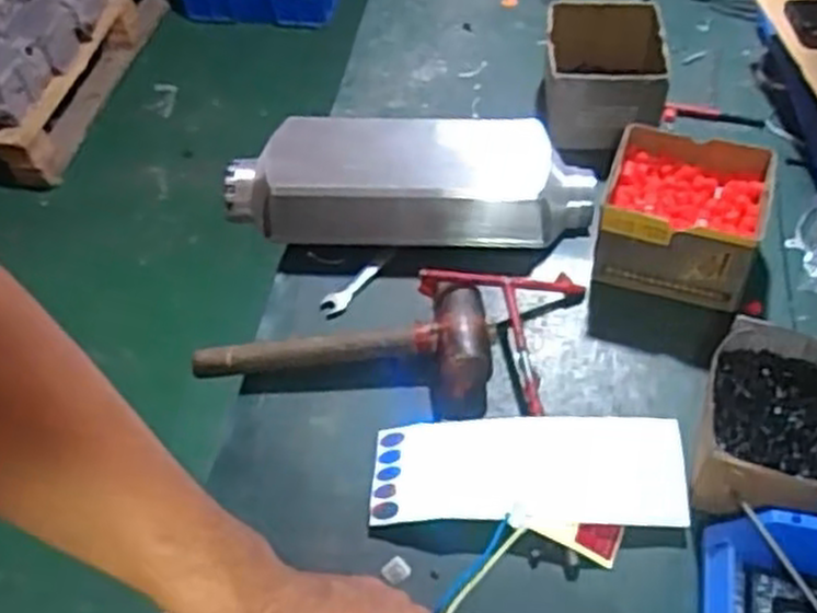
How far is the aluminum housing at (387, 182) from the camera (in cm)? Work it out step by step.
Endpoints: (223, 180), (597, 184)
Real size ≈ 39.9 cm
Size in the image = √((597 − 223)² + (184 − 180)²) = 374 px
Focal length ≈ 870 px
Depth = focal length × real size ÷ size in the image = 870 × 39.9 ÷ 374 = 92.8 cm
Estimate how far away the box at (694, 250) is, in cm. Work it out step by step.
Endpoints: (709, 139), (671, 299)
Real size ≈ 16.5 cm
Size in the image = √((709 − 671)² + (299 − 139)²) = 164 px
Depth = focal length × real size ÷ size in the image = 870 × 16.5 ÷ 164 = 87.5 cm
